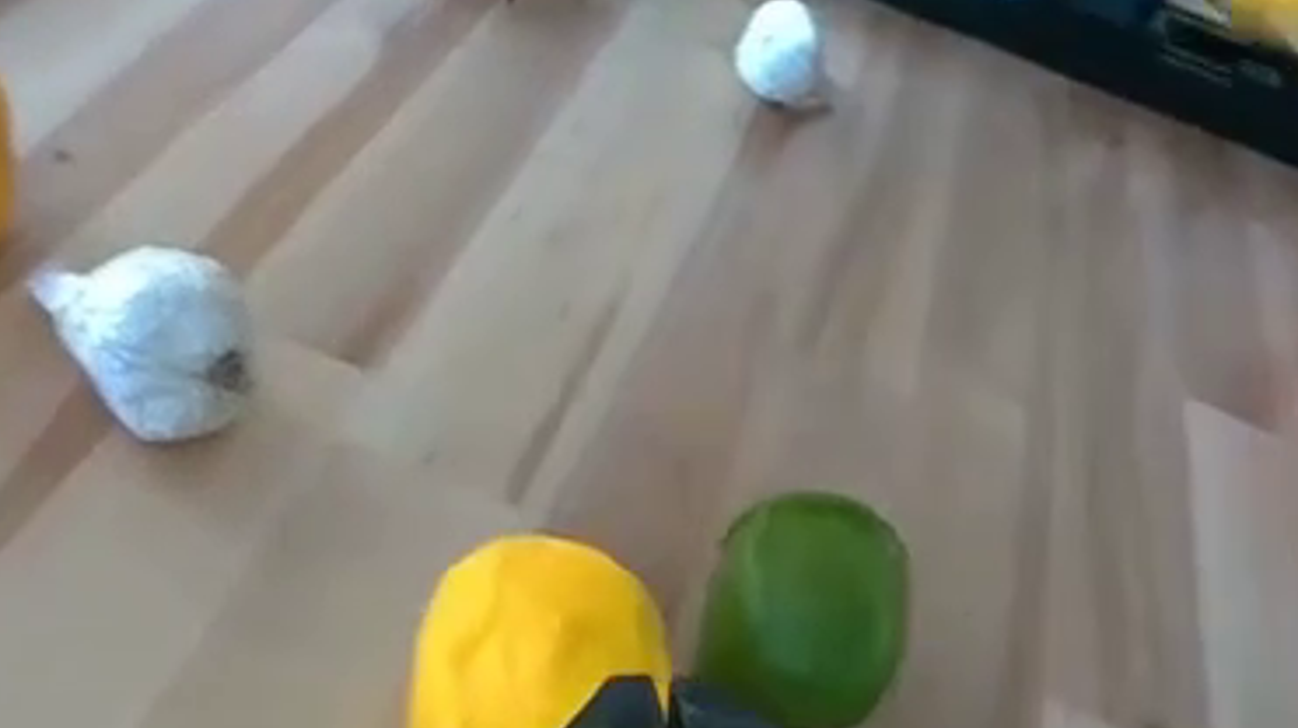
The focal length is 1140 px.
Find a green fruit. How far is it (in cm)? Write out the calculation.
Position in the image: (806, 610)
Endpoints: (707, 585), (903, 639)
Span in the image = sqrt((903 - 707)^2 + (639 - 585)^2) = 203 px
Physical span: about 4.0 cm
Depth = focal length * physical span / span in the image = 1140 * 4.0 / 203 = 22.5 cm
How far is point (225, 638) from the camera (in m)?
0.228
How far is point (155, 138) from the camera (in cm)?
31.9
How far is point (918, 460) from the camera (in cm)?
31.2
